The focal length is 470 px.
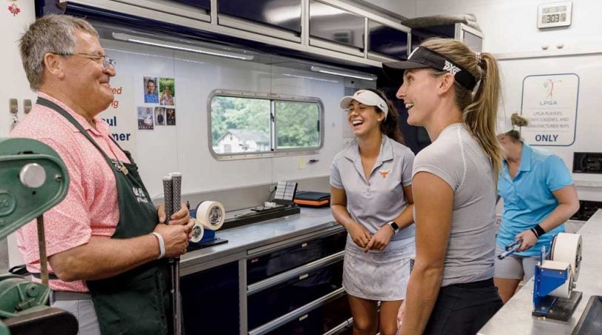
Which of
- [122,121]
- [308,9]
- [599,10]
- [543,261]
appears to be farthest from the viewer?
[599,10]

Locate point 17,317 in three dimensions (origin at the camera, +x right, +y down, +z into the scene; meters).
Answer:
(-0.46, 0.24, 0.79)

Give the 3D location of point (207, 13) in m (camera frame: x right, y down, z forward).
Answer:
(-0.55, -0.91, 2.82)

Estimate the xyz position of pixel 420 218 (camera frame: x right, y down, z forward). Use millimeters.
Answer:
(408, 173, 1569)

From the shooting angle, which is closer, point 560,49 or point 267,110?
point 267,110

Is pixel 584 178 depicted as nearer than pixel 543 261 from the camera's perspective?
No

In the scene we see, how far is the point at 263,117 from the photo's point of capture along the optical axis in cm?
397

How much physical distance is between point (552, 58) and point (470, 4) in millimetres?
1098

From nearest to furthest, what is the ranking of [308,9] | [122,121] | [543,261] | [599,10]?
1. [543,261]
2. [122,121]
3. [308,9]
4. [599,10]

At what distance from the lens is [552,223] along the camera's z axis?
9.44 ft

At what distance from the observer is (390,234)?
2.70 m

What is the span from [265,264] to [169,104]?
130 cm

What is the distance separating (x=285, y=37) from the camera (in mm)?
3346

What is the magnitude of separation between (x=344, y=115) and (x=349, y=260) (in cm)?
222

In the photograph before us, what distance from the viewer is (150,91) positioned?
10.3ft

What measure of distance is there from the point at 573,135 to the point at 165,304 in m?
4.55

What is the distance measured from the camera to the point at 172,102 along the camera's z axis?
3285 millimetres

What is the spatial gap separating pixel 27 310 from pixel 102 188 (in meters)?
0.87

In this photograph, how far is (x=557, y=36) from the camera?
15.7 ft

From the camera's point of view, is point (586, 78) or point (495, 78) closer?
point (495, 78)

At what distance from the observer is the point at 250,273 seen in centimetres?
273

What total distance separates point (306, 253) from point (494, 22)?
3646 millimetres

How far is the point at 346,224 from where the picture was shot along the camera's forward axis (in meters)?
2.85
